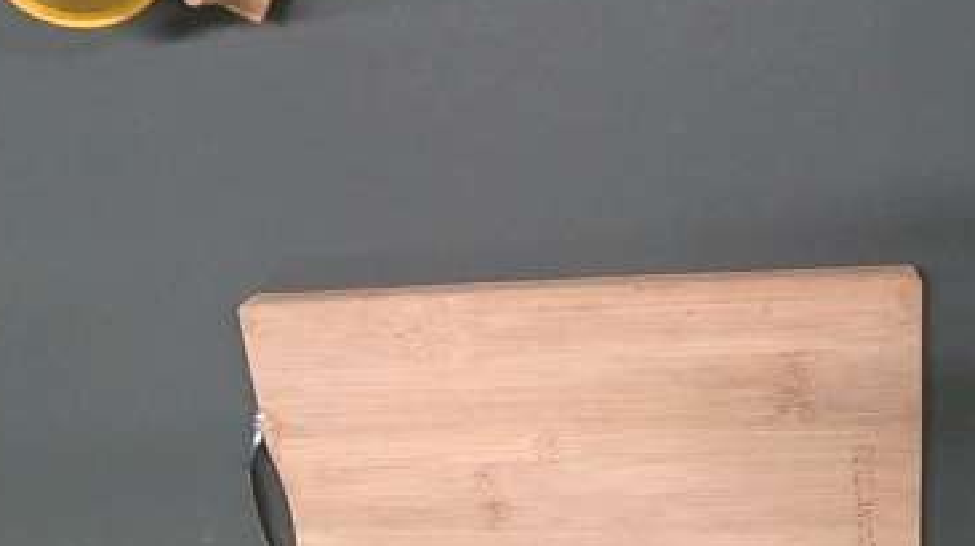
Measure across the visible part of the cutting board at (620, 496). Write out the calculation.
Real span: about 32.4 cm
Edge pixels: (291, 510), (919, 484)
Span in the image = sqrt((919 - 291)^2 + (510 - 484)^2) = 629 px
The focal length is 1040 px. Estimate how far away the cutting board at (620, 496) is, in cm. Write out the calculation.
Distance from the camera = focal length * real span / span in the image = 1040 * 32.4 / 629 = 53.6 cm
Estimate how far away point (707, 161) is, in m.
0.472
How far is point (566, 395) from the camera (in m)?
0.505
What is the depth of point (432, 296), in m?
0.500
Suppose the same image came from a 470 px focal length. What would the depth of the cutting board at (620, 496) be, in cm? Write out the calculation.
Distance from the camera = focal length * real span / span in the image = 470 * 32.4 / 629 = 24.2 cm
